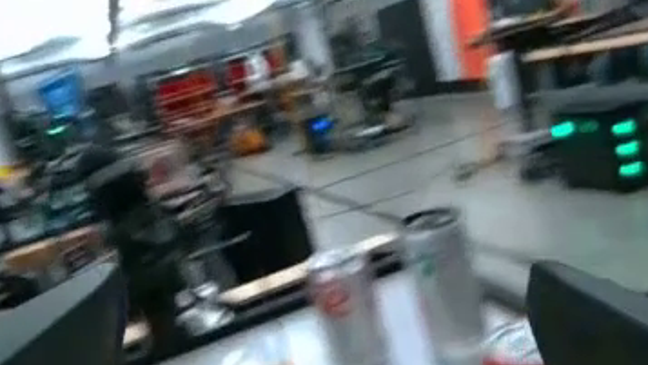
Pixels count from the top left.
Question: Which would the camera see as farther away: point (x=445, y=109) or point (x=525, y=226)?
A: point (x=525, y=226)
B: point (x=445, y=109)
Answer: B

Question: Looking at this photo, what's the depth of point (x=215, y=117)?
A: 7.58 m
B: 4.18 m
Answer: B

Question: the camera and point (x=236, y=224) less than 5.1 m apart?
A: No
B: Yes
Answer: B

